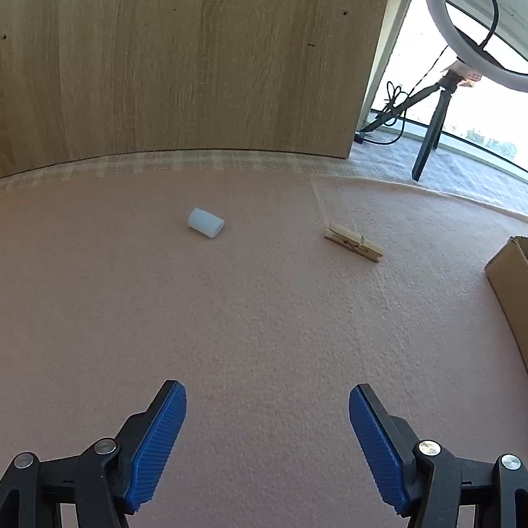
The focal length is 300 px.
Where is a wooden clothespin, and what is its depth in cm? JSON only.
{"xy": [354, 243], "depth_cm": 28.1}
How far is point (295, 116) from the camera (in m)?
0.327
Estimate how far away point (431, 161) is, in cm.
45.3
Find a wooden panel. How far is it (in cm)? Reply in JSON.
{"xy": [168, 63], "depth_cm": 24.6}
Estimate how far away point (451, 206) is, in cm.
37.5
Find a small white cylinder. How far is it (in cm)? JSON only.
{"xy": [206, 223], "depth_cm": 26.2}
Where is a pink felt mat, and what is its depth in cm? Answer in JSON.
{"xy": [266, 324], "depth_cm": 23.2}
